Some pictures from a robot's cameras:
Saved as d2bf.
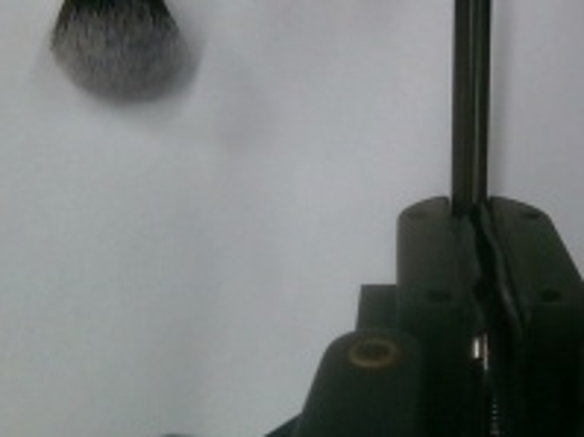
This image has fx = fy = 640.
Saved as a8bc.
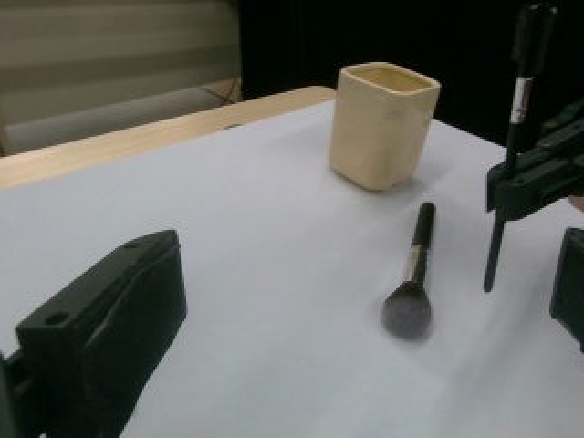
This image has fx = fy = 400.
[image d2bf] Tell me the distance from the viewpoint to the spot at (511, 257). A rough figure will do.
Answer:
The spot at (511, 257) sits about 8 centimetres away.
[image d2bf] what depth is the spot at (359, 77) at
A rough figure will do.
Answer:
I'd say 20 centimetres.
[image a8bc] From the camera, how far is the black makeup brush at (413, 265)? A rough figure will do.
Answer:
I'd estimate 30 centimetres.
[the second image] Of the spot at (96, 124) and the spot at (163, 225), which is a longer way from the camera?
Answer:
My answer is the spot at (96, 124).
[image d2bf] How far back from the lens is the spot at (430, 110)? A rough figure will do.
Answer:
Around 20 centimetres.
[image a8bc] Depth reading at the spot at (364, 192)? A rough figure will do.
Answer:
Roughly 41 centimetres from the viewpoint.
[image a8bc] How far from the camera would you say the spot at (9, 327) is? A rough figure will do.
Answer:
About 25 centimetres from the camera.
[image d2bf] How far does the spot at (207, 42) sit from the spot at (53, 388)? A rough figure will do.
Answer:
About 11 centimetres, straight-line.
